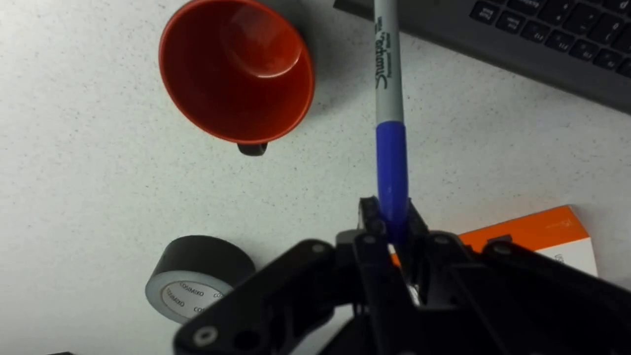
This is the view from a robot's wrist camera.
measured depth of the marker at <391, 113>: 14.8 centimetres
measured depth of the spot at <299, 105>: 22.1 centimetres
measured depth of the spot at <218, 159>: 34.3 centimetres
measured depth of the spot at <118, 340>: 58.7 centimetres
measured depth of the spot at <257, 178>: 35.3 centimetres
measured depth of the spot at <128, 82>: 30.1 centimetres
